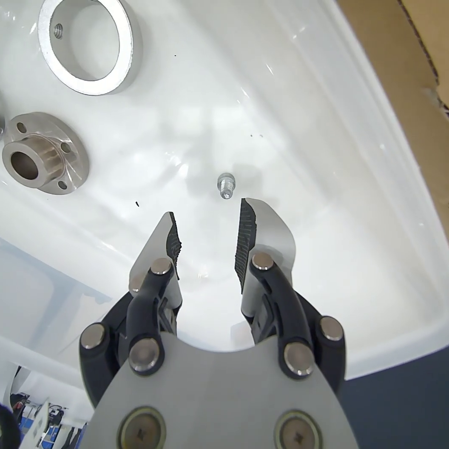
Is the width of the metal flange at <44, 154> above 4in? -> Nope.
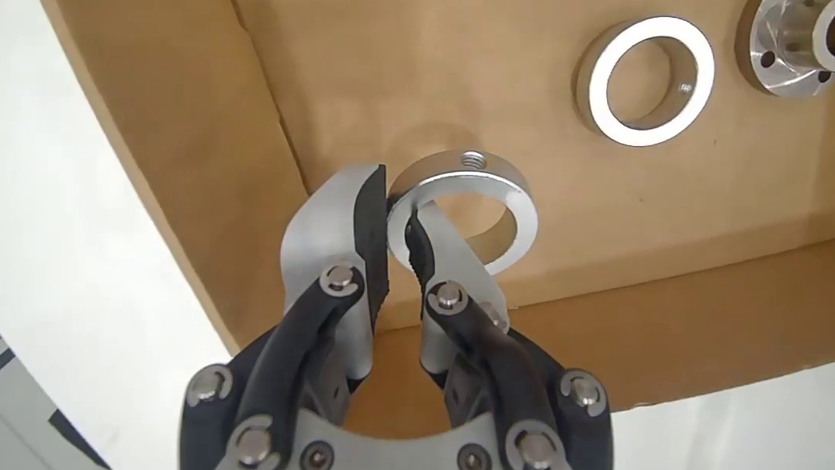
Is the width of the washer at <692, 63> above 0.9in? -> Yep.
